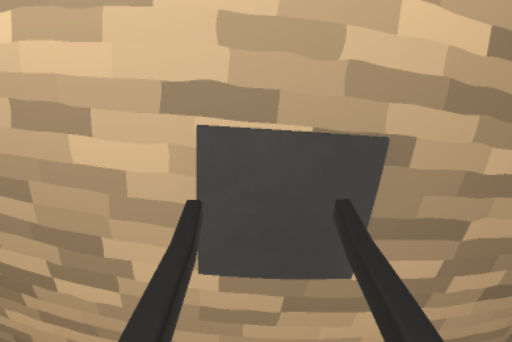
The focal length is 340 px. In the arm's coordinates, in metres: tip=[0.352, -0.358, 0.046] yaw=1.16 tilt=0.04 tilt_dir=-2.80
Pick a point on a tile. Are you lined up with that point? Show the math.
Tile: at (281, 199)
Where the gripper would land: (266, 175)
Gap right in the picture: about 0.009 m
Gap up in the picture: about -0.015 m
Picture right, in the arm's axes = (cos(yaw), sin(yaw)) = (cos(1.16), sin(1.16)) = (0.399, 0.917)
Picture up, in the arm's axes = (-sin(yaw), cos(yaw)) = (-0.917, 0.399)
Move = gap right * picture right + gap up * picture up = 0.009 * (0.399, 0.917) + (-0.015) * (-0.917, 0.399) = (0.017, 0.002) m
New position = tip + move = (0.352, -0.358) + (0.017, 0.002) = (0.369, -0.356) m
Distance to move = sqrt(0.017^2 + 0.002^2) = 0.017 m
Lined up (within 0.02 m)? 0.017 < 0.02, so yes
